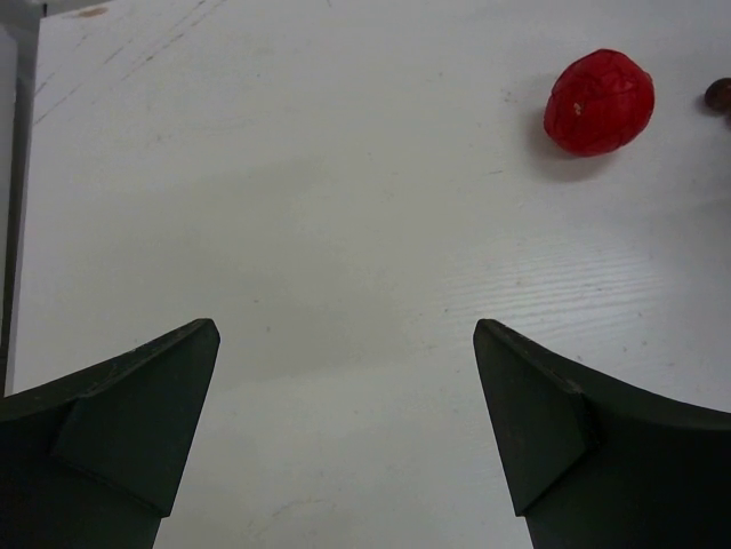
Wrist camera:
How far off is point (597, 511) from whoever took this picture in inches? Format: JSON
=> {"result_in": 2.9}
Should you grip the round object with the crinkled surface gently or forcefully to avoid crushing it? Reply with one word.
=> Gently
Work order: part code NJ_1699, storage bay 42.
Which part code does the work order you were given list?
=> The work order lists part code NJ_1699.
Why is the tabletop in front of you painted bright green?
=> It isn't green; it's whitish.
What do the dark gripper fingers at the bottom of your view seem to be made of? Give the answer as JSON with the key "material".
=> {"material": "rubber or plastic"}
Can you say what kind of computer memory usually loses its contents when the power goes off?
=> RAM, or volatile memory
